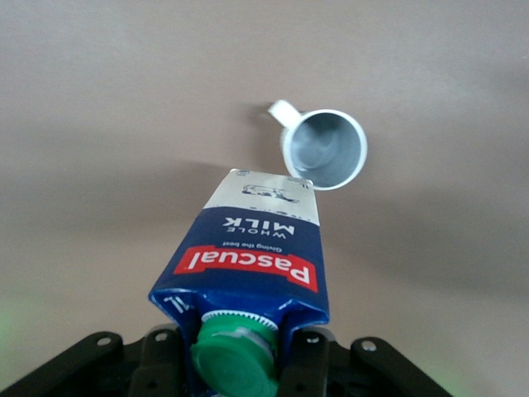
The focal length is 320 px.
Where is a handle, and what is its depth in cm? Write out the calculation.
Position in the image: (283, 112)
Edges: (274, 102), (295, 124)
Size in the image = √((295 - 274)² + (124 - 102)²) = 30 px
Physical size ≈ 3.8 cm
Distance = focal length × physical size / size in the image = 320 × 3.8 / 30 = 40.5 cm
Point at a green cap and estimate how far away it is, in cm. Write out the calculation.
Position in the image: (234, 351)
Edges: (192, 355), (274, 355)
Size in the image = 274 - 192 = 82 px
Physical size ≈ 2.7 cm
Distance = focal length × physical size / size in the image = 320 × 2.7 / 82 = 10.5 cm
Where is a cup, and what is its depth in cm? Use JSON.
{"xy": [324, 142], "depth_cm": 41.3}
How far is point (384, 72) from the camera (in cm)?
39.5
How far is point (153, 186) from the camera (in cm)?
43.0
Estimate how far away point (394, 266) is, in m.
0.478
